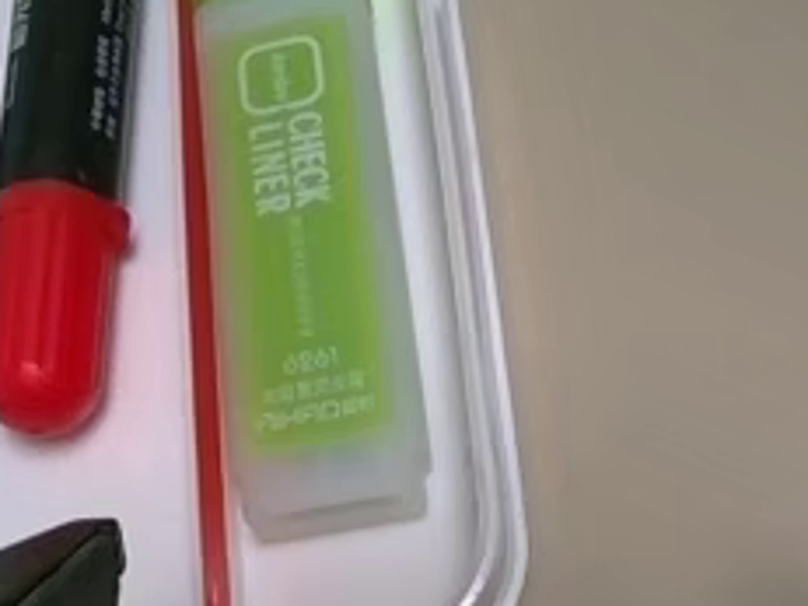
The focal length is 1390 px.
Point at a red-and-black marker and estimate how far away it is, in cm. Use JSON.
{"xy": [57, 218], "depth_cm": 19.1}
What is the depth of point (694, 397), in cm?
17.7
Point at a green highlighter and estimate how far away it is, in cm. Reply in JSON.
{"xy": [313, 288], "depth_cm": 17.9}
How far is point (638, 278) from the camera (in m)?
0.184
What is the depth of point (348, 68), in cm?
19.2
